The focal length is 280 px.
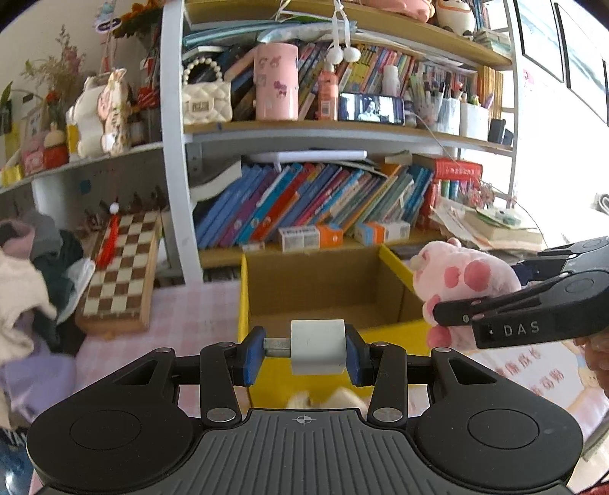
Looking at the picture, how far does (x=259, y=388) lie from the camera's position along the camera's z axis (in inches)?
11.13

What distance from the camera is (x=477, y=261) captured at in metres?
0.17

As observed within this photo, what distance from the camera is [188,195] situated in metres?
0.51

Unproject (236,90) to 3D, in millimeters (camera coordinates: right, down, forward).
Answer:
(-147, -366, 512)

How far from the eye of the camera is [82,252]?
507 millimetres

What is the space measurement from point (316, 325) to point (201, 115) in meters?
0.50

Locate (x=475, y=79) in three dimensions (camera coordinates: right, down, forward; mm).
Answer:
(509, -551, 605)

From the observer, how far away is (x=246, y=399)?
0.32m

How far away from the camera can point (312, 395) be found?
295 millimetres

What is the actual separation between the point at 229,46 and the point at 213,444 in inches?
25.14

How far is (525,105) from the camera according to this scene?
22.97 inches

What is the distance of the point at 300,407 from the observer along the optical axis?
0.26 metres

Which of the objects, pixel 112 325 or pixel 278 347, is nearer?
pixel 278 347

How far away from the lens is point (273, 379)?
0.28 m

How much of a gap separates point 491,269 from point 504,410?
0.460 feet

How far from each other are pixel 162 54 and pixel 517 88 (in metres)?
0.93

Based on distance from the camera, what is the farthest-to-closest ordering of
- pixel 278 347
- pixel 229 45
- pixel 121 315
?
pixel 229 45, pixel 121 315, pixel 278 347

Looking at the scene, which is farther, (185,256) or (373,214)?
(373,214)

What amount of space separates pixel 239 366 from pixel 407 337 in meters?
0.24

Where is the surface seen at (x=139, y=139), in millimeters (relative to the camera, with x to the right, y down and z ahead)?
(-364, -271, 506)

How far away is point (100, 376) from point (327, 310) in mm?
403

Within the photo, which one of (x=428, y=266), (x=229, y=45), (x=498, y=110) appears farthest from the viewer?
(x=498, y=110)
